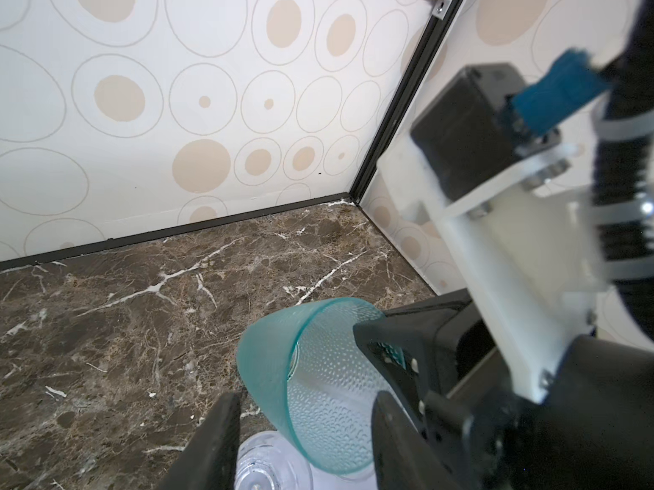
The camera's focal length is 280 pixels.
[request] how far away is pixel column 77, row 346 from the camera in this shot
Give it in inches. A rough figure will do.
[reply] 14 in
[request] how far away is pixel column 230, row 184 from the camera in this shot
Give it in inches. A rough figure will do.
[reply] 22 in
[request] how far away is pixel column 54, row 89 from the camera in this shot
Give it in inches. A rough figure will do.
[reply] 12 in
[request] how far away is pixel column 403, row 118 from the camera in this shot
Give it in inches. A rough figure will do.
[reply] 27 in
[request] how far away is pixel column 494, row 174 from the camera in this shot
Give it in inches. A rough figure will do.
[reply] 4 in
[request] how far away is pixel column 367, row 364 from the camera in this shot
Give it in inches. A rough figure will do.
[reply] 8 in
